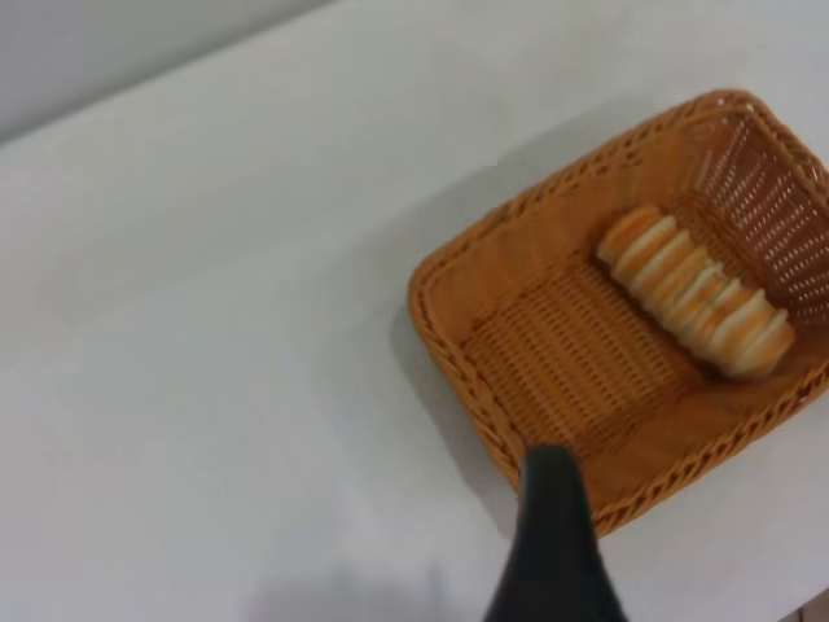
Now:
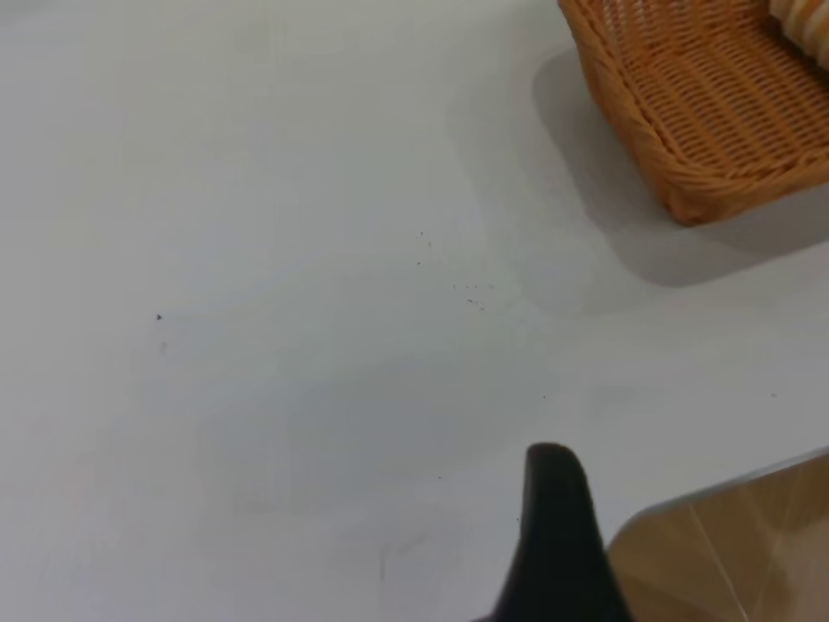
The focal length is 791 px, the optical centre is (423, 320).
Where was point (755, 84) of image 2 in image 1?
[590, 330]
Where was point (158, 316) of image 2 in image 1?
out of view
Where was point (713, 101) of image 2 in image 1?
[556, 353]
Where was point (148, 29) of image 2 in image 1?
out of view
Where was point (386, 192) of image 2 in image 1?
[272, 484]
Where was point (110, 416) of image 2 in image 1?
out of view
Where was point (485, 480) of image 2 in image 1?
out of view
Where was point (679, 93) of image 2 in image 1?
[526, 347]
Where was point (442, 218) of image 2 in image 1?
[330, 506]
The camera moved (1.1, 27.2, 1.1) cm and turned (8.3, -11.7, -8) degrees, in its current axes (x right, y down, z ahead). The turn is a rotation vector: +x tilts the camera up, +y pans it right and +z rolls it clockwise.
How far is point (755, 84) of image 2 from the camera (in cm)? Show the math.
Match in image 1: (590, 330)
Lens distortion: small
Without the rotation = (590, 330) rotated by (-8.3, 11.7, 8) degrees = (761, 488)
Shift in y = 488 - 84 = 404 px
Pixels from centre = 488 - 320 = 168 px
Depth = (focal length * move down - pixels from centre * move ahead) / shift = (791 * 27.2 - 168 * 1.1) / 404 = (21515.2 - 184.8) / 404 = 21330.4 / 404 = 52.8 cm
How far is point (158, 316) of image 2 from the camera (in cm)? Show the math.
Match in image 1: out of view, so can't triangulate
Depth by eye: about 50.3 cm
